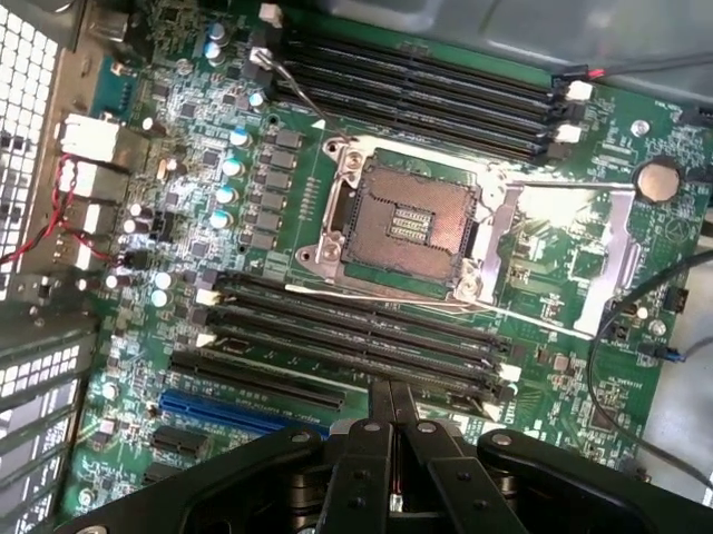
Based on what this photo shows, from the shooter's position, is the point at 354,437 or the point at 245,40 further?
the point at 245,40

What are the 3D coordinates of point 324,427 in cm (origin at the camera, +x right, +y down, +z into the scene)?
(-1.6, 8.1, 22.6)

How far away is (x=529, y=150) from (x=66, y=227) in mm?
226

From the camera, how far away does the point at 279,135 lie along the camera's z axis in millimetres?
213

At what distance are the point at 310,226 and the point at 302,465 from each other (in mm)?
140

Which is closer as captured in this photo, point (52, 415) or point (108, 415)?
point (52, 415)

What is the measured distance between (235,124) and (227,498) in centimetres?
18.3

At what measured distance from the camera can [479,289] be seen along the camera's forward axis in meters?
0.21

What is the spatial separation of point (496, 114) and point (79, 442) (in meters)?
0.27

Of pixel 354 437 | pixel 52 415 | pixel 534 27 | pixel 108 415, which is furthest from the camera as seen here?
pixel 108 415

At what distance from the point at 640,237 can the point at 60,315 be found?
0.29 m

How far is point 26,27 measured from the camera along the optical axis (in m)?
0.17

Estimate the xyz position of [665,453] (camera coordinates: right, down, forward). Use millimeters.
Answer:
(157, 92, 219)

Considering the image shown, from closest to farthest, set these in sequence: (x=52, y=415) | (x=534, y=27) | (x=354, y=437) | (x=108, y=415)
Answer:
(x=354, y=437) < (x=534, y=27) < (x=52, y=415) < (x=108, y=415)

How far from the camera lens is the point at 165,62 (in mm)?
219

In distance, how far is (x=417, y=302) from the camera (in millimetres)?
206

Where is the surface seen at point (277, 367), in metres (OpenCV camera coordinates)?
(-0.039, 0.048, 0.220)

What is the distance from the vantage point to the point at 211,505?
8.2 centimetres

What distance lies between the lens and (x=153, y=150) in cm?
22.1

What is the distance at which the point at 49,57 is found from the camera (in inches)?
7.01

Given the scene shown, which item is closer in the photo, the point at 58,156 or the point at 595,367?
the point at 58,156

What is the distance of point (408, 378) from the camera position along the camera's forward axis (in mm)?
220

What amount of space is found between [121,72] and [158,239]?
8.5 centimetres
